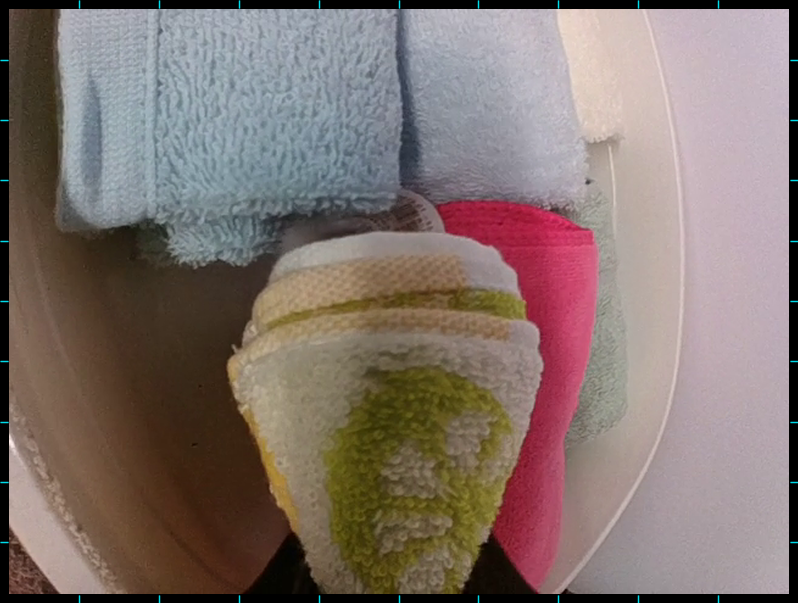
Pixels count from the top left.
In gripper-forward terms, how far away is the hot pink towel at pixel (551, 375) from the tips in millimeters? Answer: 39
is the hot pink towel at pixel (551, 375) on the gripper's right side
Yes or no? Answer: Yes.
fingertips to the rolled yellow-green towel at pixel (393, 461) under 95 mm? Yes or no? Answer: Yes.
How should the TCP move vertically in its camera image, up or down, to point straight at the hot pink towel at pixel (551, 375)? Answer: up
